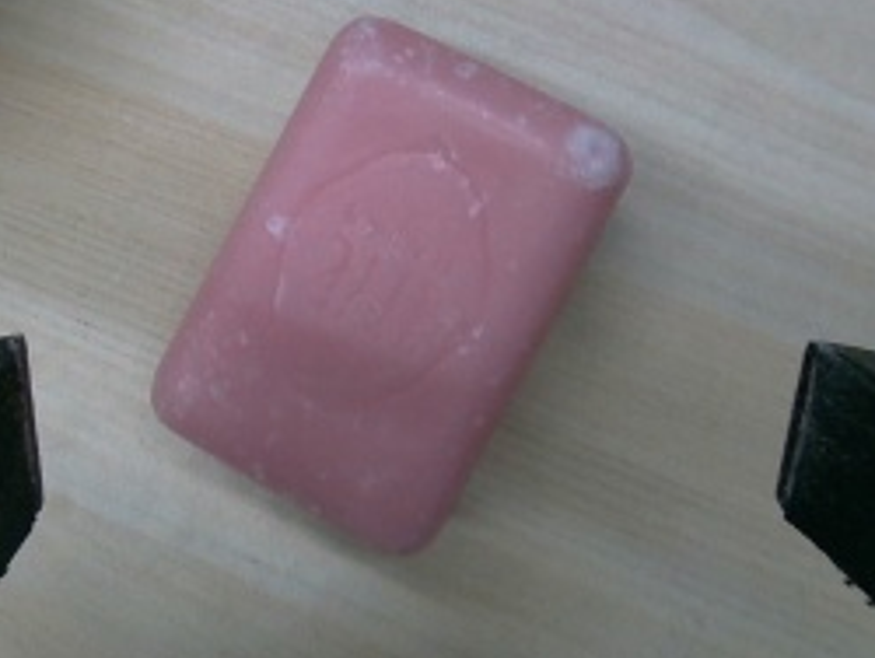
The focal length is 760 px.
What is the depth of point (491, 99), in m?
0.116
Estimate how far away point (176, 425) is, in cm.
12.5
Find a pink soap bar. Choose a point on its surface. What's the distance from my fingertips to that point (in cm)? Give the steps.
Where the fingertips would meet: pixel (398, 358), depth ≈ 11.2 cm
Pink soap bar: pixel (435, 197), depth ≈ 11.7 cm
Ahead = object depth - fingertip depth = 11.7 - 11.2 = 0.5 cm
Right of the fingertips ≈ 0.6 cm
Down from the fingertips ≈ -2.4 cm
Straight-line distance = √(ahead² + right² + down²) = √(0.5² + 0.6² + (-2.4)²) = 2.5 cm
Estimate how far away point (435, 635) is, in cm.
14.4
